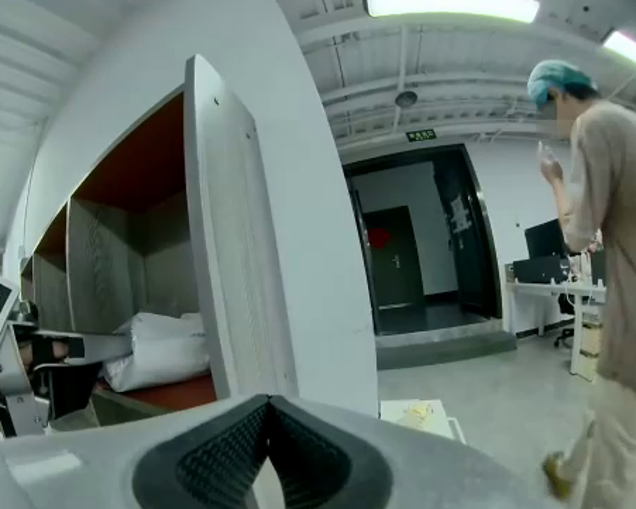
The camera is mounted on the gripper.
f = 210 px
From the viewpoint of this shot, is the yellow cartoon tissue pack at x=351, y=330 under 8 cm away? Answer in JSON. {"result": null}
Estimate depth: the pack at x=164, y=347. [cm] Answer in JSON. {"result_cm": 17}
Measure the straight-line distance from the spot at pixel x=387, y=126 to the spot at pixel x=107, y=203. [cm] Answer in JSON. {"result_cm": 297}
